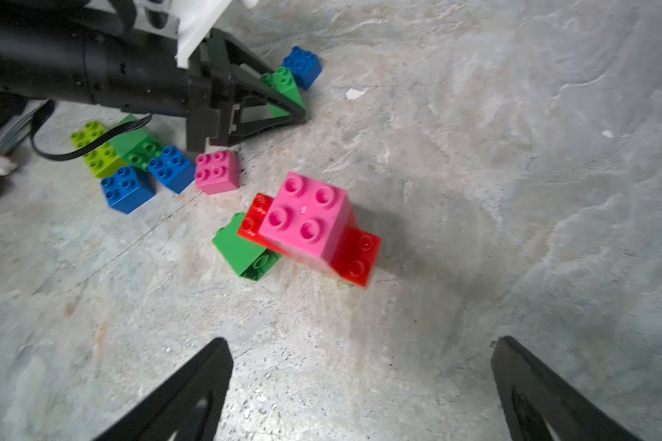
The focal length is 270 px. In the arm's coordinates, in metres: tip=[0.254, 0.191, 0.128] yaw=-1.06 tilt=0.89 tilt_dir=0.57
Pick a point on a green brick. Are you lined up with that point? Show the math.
Green brick: pixel (251, 259)
Where the gripper would land if lowered vertically: (367, 340)
Error right in the image ≈ -0.087 m
Error up in the image ≈ 0.052 m
Image right, in the arm's axes = (cos(yaw), sin(yaw)) = (cos(-1.06), sin(-1.06)) = (0.489, -0.872)
Image up, in the arm's axes = (-sin(yaw), cos(yaw)) = (0.872, 0.489)
Move = error right × image right + error up × image up = -0.087 × (0.489, -0.872) + 0.052 × (0.872, 0.489) = (0.003, 0.101) m
New position = tip + move = (0.254, 0.191) + (0.003, 0.101) = (0.257, 0.292) m
Length of the move = √(0.003² + 0.101²) = 0.101 m
Lined up (within 0.02 m)? 0.101 ≥ 0.02, so no
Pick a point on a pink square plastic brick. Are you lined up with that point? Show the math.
Pink square plastic brick: pixel (217, 171)
Where the gripper would land if lowered vertically: (367, 340)
Error right in the image ≈ -0.138 m
Error up in the image ≈ 0.131 m
Image right, in the arm's axes = (cos(yaw), sin(yaw)) = (cos(-1.06), sin(-1.06)) = (0.489, -0.872)
Image up, in the arm's axes = (-sin(yaw), cos(yaw)) = (0.872, 0.489)
Move = error right × image right + error up × image up = -0.138 × (0.489, -0.872) + 0.131 × (0.872, 0.489) = (0.047, 0.184) m
New position = tip + move = (0.254, 0.191) + (0.047, 0.184) = (0.301, 0.375) m
Length of the move = √(0.047² + 0.184²) = 0.190 m
Lined up (within 0.02 m)? 0.190 ≥ 0.02, so no
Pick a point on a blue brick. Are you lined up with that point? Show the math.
Blue brick: pixel (127, 188)
Where the gripper would land if lowered vertically: (367, 340)
Error right in the image ≈ -0.221 m
Error up in the image ≈ 0.117 m
Image right, in the arm's axes = (cos(yaw), sin(yaw)) = (cos(-1.06), sin(-1.06)) = (0.489, -0.872)
Image up, in the arm's axes = (-sin(yaw), cos(yaw)) = (0.872, 0.489)
Move = error right × image right + error up × image up = -0.221 × (0.489, -0.872) + 0.117 × (0.872, 0.489) = (-0.006, 0.250) m
New position = tip + move = (0.254, 0.191) + (-0.006, 0.250) = (0.248, 0.441) m
Length of the move = √((-0.006)² + 0.250²) = 0.250 m
Lined up (within 0.02 m)? 0.250 ≥ 0.02, so no
